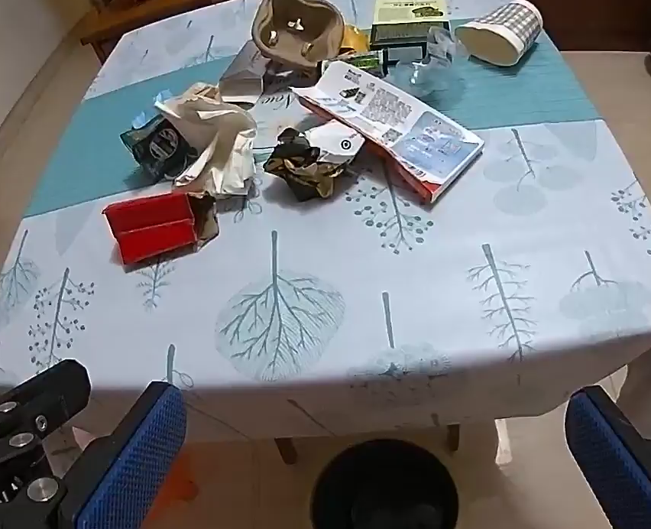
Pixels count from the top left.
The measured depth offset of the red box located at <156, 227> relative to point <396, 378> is 3 inches.
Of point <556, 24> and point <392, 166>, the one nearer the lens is point <392, 166>.
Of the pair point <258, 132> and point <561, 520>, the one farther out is point <561, 520>.
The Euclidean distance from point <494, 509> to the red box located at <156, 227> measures 31 inches.
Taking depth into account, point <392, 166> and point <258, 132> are 6 inches apart.
